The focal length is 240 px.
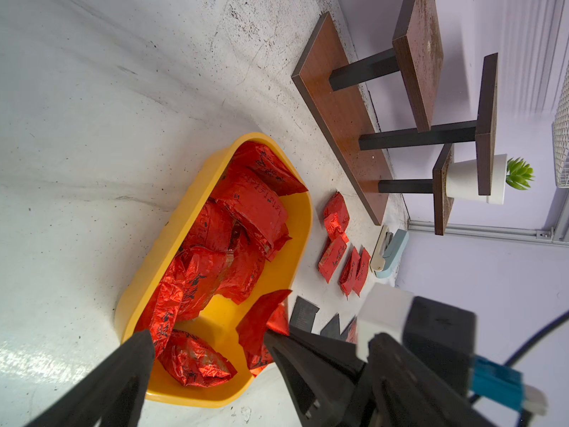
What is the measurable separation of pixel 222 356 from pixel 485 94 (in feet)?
1.59

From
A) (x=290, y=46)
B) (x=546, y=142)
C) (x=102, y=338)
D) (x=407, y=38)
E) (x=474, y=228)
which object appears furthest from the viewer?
(x=474, y=228)

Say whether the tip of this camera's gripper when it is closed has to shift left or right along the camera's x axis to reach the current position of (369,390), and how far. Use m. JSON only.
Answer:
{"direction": "right", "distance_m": 0.062}

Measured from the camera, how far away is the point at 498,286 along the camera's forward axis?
2.577 feet

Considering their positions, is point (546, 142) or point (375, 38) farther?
point (546, 142)

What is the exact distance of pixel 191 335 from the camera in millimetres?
246

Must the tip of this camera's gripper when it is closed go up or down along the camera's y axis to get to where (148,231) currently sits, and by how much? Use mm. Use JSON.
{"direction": "up", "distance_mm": 32}

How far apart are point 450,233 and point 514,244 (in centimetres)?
16.3

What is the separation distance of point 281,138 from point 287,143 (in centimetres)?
1.6

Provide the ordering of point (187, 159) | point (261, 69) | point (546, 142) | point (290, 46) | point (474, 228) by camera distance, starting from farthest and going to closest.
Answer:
point (474, 228), point (546, 142), point (290, 46), point (261, 69), point (187, 159)

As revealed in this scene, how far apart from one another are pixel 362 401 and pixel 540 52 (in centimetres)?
60.4

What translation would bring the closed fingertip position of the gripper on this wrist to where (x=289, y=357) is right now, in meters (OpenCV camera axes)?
(0.011, 0.052, 0.088)

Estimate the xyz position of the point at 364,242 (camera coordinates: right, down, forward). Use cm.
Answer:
(20.7, 7.1, 65.5)

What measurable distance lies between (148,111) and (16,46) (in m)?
0.09

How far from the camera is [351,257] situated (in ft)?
1.87

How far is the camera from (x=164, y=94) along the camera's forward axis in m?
0.23

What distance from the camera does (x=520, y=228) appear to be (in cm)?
81.0

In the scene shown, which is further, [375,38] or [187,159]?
[375,38]

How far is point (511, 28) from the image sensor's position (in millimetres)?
429

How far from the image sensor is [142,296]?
167mm

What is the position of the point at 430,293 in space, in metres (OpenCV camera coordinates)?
(0.491, 0.252, 0.863)

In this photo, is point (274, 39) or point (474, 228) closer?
point (274, 39)

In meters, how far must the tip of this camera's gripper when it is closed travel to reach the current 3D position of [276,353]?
0.12

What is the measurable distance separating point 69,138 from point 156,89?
8.7cm

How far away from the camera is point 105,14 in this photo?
0.19 m

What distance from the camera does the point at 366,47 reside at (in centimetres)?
52.9

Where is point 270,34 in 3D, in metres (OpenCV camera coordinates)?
(-0.021, -0.239, 0.338)
